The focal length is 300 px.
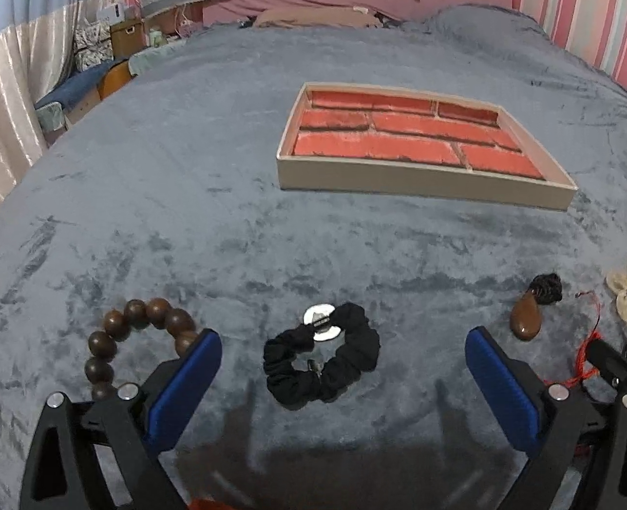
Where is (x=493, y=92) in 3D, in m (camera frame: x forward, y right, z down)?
(0.542, 0.420, -0.385)

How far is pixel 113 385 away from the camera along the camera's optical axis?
0.157m

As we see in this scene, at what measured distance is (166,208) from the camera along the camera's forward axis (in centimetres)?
26.6

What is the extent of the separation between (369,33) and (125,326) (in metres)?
1.300

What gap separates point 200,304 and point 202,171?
168mm

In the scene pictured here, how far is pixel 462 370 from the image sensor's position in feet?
0.518

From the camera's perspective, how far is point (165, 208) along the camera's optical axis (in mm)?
266

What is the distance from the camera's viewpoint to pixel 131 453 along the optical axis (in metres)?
0.047

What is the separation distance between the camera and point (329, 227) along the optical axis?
0.243 metres

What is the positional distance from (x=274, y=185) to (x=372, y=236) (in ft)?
0.362

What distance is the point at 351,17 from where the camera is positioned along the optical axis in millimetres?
1224

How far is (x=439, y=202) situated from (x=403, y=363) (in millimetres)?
163

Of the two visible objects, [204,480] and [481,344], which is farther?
[204,480]

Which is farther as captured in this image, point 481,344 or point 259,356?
point 259,356

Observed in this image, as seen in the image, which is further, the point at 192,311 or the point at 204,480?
the point at 192,311

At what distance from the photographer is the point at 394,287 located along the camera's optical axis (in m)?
0.203

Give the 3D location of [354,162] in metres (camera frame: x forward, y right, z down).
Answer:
(0.249, 0.035, -0.080)
